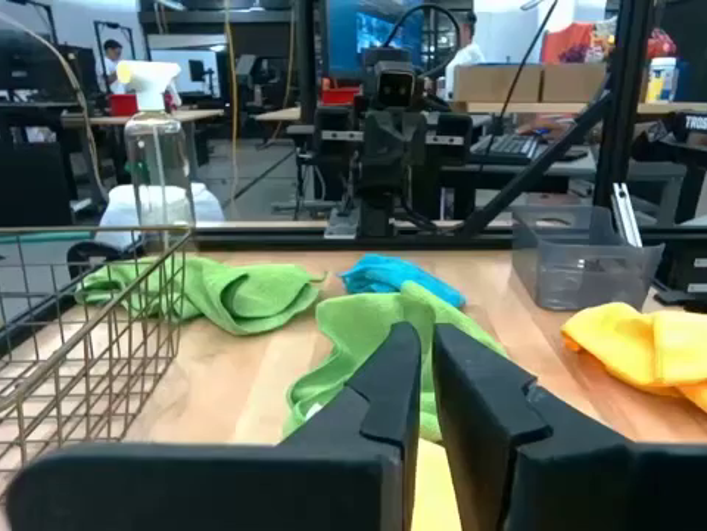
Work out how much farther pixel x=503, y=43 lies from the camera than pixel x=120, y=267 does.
Estimated 384.2 cm.
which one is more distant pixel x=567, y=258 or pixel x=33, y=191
Pixel x=33, y=191, by depth.
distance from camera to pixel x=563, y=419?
Approximately 6.2 cm.
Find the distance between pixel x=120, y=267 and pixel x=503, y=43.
That's roughly 470.3 cm.
